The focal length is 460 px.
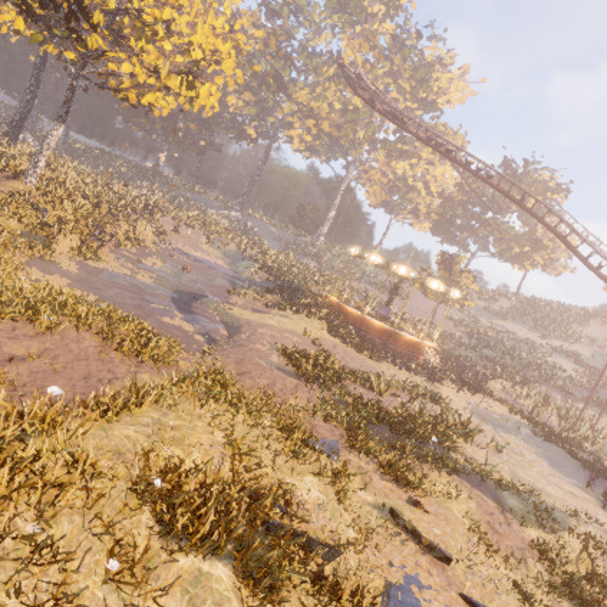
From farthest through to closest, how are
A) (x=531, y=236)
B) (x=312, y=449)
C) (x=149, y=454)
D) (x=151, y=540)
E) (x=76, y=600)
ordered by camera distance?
1. (x=531, y=236)
2. (x=312, y=449)
3. (x=149, y=454)
4. (x=151, y=540)
5. (x=76, y=600)

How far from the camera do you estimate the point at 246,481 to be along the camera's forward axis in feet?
23.6

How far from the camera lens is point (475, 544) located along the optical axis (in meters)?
9.19

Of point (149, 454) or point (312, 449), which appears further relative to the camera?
point (312, 449)

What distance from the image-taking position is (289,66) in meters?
53.3

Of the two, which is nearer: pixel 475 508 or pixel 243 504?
pixel 243 504

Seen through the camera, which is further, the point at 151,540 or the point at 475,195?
the point at 475,195

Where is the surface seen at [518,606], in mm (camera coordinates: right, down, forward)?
(3465, 4923, 8315)

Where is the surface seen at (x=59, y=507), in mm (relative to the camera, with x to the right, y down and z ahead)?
(-2582, 2134, 4761)

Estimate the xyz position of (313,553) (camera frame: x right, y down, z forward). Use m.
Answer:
(0.09, 3.28, 6.38)

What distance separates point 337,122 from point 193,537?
218ft

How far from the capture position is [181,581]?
16.7 ft

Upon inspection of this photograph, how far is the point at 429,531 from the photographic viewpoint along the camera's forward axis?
8.91 metres

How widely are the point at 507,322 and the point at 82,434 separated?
63.5 metres

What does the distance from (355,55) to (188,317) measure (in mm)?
57736

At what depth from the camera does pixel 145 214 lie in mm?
34075

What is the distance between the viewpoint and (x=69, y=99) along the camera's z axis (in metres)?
21.1

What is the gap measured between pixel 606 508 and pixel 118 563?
17.6 m

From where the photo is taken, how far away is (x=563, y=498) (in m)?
15.4

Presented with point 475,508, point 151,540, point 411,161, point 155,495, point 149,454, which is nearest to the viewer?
point 151,540

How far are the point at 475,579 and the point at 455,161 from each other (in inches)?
1235

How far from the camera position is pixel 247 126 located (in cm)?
7379

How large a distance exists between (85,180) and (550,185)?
53055mm
